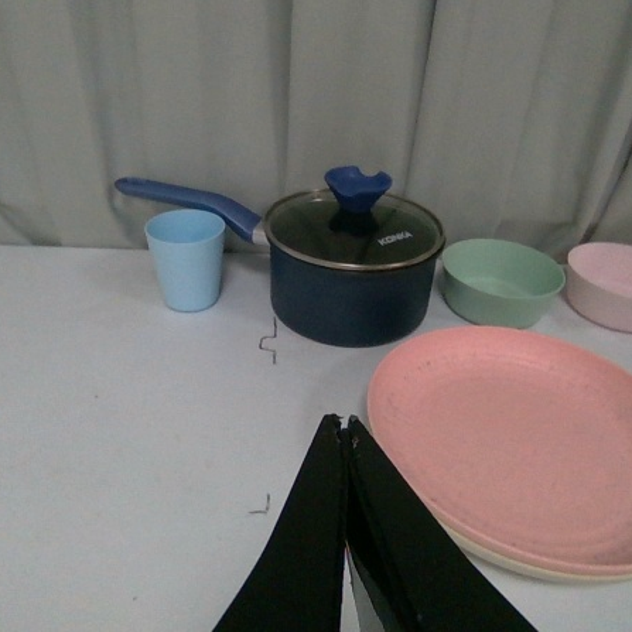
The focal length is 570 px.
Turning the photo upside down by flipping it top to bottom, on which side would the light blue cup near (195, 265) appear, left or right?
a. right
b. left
b
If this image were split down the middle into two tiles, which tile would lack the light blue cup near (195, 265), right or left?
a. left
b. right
b
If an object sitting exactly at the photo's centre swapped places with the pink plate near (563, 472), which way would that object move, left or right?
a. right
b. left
a
